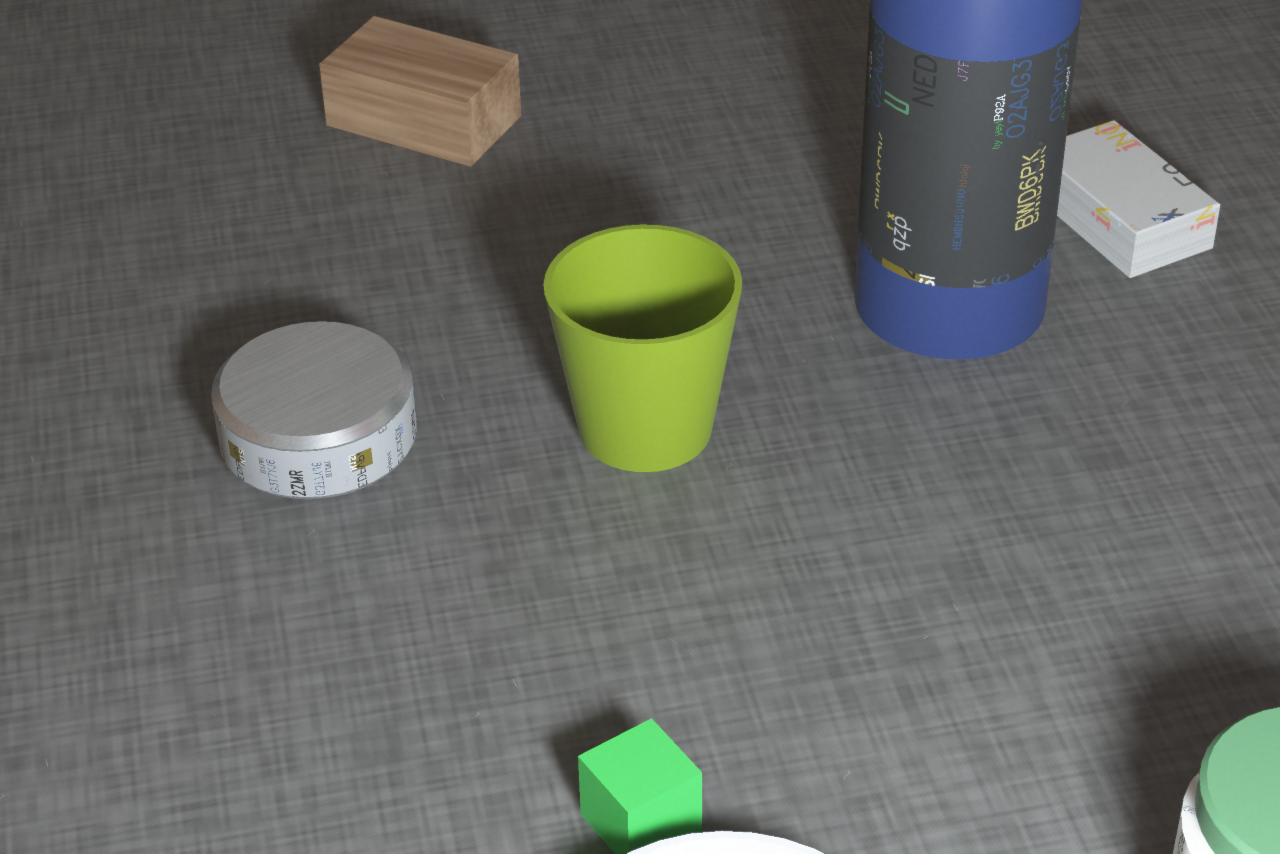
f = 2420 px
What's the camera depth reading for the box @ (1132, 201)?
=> Roughly 1130 millimetres from the viewpoint.
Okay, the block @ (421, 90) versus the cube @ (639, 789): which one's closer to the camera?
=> I'd say the cube.
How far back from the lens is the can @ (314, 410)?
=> Somewhere near 1010 millimetres.
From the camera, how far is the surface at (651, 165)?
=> 1206 millimetres from the camera.
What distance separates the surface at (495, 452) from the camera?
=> 1041 millimetres from the camera.
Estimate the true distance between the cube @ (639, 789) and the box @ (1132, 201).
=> Around 429 millimetres, point to point.
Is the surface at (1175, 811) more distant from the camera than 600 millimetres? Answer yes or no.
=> yes
